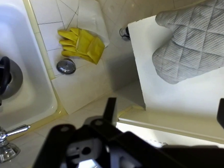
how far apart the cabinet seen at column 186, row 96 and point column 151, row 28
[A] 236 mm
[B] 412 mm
[A] 236 mm
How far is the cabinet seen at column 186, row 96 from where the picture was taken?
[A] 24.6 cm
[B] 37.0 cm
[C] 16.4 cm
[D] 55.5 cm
[D] 55.5 cm
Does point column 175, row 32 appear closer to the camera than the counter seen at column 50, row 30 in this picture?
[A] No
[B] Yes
[B] Yes
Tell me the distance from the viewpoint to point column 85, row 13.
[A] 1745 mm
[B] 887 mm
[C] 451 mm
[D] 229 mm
[B] 887 mm
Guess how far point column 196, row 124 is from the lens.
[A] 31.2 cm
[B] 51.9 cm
[B] 51.9 cm
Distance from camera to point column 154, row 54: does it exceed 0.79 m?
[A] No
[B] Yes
[A] No
